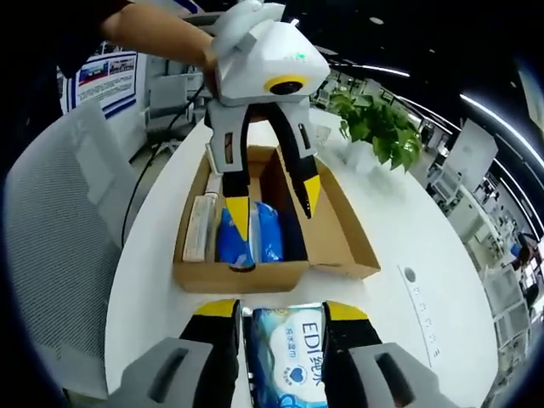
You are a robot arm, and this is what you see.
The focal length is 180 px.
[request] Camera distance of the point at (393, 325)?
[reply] Approx. 23.9 cm
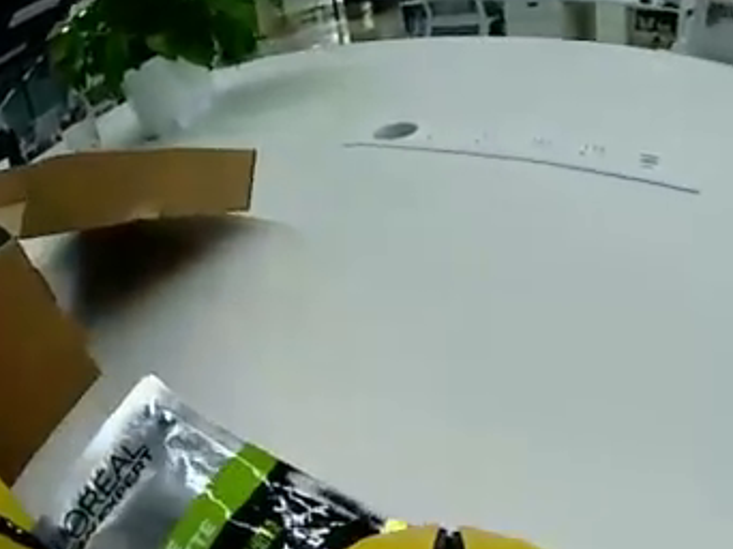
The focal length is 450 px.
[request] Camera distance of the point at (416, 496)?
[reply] Approx. 13.1 cm
